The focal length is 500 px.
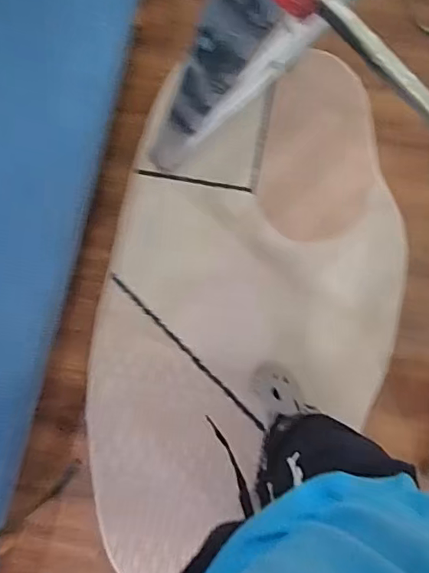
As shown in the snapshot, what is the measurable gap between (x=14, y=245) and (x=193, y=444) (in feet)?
2.192

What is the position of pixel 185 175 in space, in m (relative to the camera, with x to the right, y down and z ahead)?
(-0.080, -0.311, 1.386)

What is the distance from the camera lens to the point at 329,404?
1.309 meters

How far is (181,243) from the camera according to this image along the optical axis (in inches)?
55.81

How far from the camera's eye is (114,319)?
139.9 cm

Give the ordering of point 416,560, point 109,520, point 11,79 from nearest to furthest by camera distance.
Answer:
point 416,560 → point 11,79 → point 109,520

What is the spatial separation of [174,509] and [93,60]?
113.0 cm

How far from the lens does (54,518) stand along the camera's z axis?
1.325 meters

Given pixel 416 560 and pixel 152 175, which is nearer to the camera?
pixel 416 560

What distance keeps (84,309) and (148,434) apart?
1.242 feet

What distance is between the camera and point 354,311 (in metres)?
1.356

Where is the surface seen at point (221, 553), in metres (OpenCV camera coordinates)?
(0.010, 0.292, 0.568)

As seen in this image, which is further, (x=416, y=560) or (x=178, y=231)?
(x=178, y=231)

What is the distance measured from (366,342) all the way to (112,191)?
2.756 feet

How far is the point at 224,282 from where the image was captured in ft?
4.691

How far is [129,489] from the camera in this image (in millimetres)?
1330

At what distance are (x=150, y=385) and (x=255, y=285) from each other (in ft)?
1.302

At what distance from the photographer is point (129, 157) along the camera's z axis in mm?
1499

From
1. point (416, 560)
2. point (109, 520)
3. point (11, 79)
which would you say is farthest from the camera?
point (109, 520)

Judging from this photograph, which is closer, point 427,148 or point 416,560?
point 416,560

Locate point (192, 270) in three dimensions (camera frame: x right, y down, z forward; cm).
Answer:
(-5.9, -4.6, 142.0)

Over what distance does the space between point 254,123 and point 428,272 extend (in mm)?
645

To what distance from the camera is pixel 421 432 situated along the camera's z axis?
1277 mm
